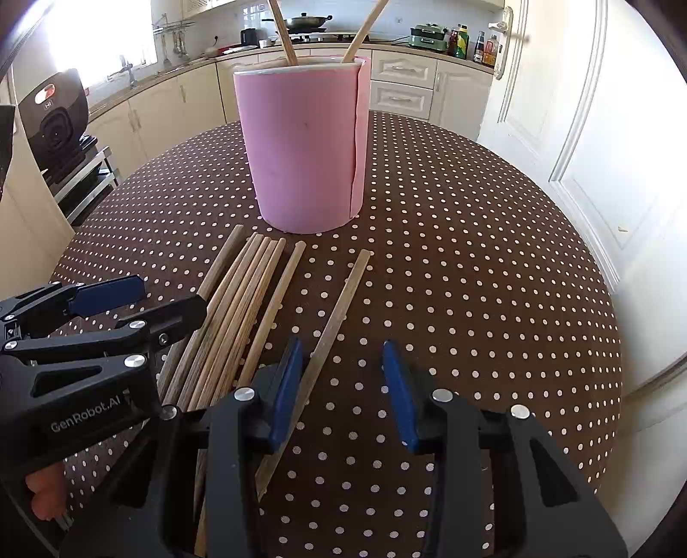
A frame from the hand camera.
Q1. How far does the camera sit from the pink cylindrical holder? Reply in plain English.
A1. The pink cylindrical holder sits about 130 mm away.

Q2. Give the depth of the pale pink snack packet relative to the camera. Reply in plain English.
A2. I can't see the pale pink snack packet here.

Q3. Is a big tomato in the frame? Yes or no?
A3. No.

